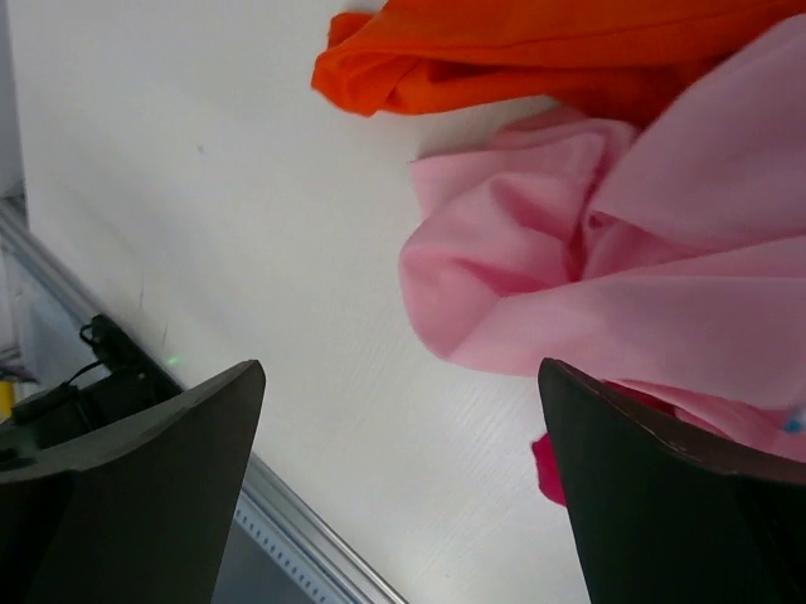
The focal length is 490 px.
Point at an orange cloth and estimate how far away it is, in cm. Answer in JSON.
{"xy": [613, 59], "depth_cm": 16.9}
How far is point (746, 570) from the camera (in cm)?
6.3
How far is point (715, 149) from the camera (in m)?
0.140
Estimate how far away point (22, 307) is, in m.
0.673
